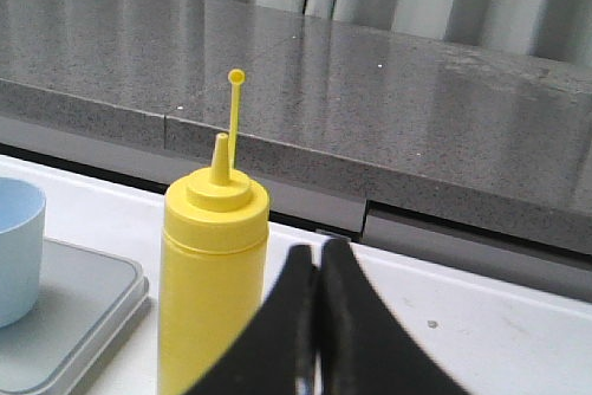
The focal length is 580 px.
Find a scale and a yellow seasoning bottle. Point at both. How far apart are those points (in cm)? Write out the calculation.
Scale: pixel (15, 371), depth ≈ 36.1 cm
Yellow seasoning bottle: pixel (215, 208), depth ≈ 32.6 cm
Offset in the image plane ≈ 16.6 cm
Depth offset = 36.1 - 32.6 = 3.5 cm
Total distance = √(offset in the image plane² + depth offset²) = √(16.6² + 3.5²) = 17.0 cm
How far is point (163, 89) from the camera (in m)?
0.677
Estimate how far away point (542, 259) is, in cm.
57.2
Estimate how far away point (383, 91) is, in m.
0.778
